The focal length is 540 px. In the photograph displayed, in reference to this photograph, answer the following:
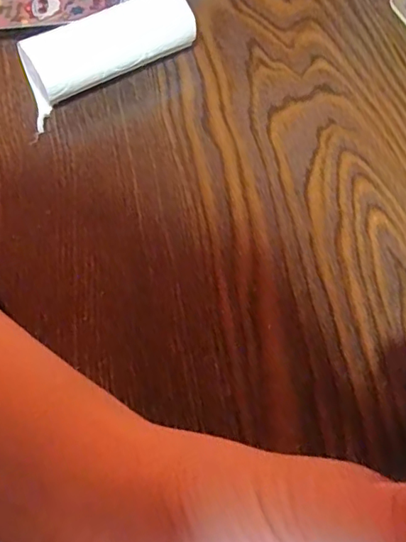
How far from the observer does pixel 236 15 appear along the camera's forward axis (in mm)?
354

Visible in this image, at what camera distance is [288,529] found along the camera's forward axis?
0.120 m

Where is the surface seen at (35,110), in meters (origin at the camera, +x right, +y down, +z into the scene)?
(-0.100, -0.096, 0.313)

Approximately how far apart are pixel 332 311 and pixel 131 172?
13.2 cm

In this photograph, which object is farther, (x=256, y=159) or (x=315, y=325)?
(x=256, y=159)

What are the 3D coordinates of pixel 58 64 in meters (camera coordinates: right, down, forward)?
(-0.083, -0.119, 0.302)

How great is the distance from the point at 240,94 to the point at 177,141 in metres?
0.053

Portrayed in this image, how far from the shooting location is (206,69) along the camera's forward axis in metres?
0.336

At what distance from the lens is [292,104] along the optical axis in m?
0.322

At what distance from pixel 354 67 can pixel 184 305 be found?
0.196 meters

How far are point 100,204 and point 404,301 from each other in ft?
0.530

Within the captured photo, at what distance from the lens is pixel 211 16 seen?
35.3cm

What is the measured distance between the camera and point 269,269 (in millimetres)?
271

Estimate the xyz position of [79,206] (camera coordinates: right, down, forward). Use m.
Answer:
(-0.067, -0.035, 0.288)

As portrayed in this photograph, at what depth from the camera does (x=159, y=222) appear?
28.5cm

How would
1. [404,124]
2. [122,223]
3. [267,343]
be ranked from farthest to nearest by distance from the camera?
[404,124] > [122,223] > [267,343]

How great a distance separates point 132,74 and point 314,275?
0.176 metres

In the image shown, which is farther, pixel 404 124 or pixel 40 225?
pixel 404 124

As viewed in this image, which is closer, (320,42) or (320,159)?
(320,159)

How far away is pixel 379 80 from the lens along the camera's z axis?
0.335m

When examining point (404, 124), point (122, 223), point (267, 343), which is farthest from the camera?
point (404, 124)

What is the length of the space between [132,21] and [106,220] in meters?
0.122

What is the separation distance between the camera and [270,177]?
29.9 centimetres
